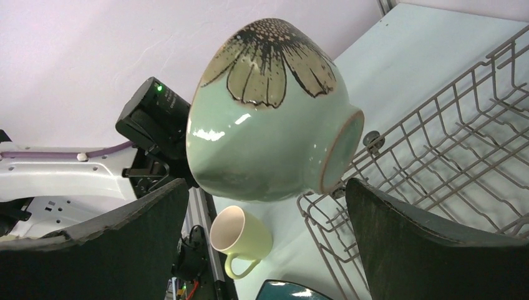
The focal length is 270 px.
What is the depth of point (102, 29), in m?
0.562
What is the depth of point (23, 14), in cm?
50.6
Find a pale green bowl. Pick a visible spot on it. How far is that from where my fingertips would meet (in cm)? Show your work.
Where the fingertips would meet: pixel (265, 182), depth ≈ 14.9 cm
Pale green bowl: pixel (262, 131), depth ≈ 12.9 cm
Forward = object depth − fingertip depth = 12.9 − 14.9 = -2.0 cm
Right of the fingertips ≈ -0.1 cm
Down from the fingertips ≈ -2.7 cm
Straight-line distance = √(forward² + right² + down²) = √((-2.0)² + (-0.1)² + (-2.7)²) = 3.4 cm
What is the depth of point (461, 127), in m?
0.415
